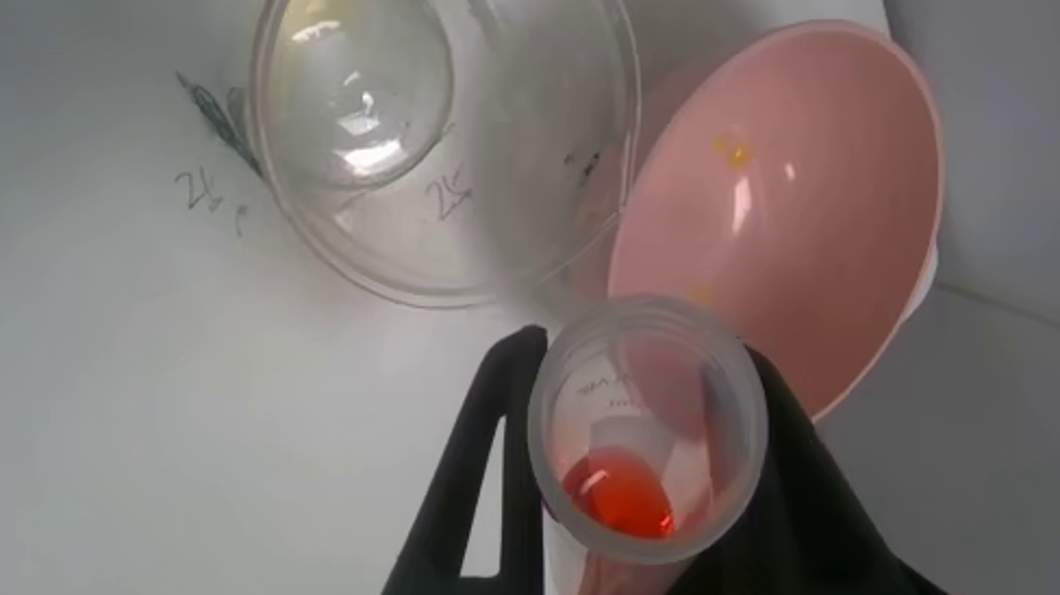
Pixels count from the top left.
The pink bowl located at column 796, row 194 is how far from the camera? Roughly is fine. 30 cm
